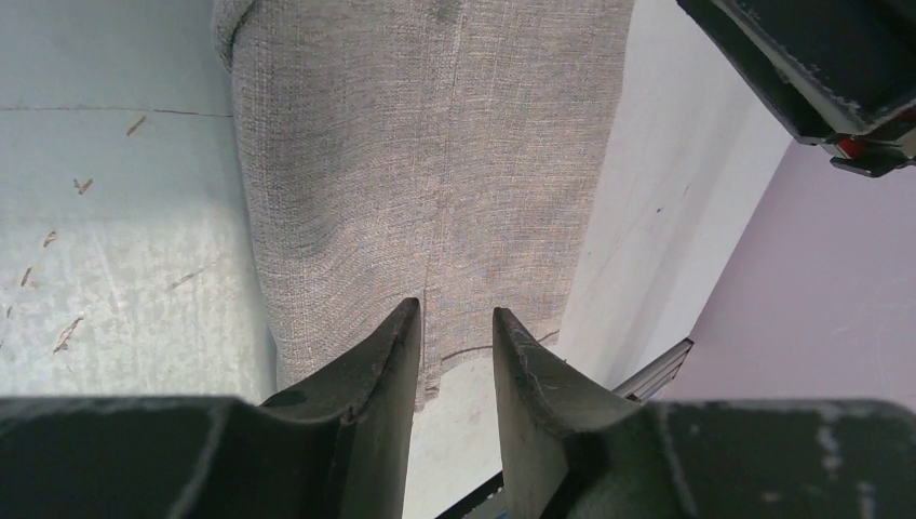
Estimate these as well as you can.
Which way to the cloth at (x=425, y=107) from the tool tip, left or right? left
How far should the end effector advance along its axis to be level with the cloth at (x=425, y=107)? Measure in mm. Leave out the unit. 71
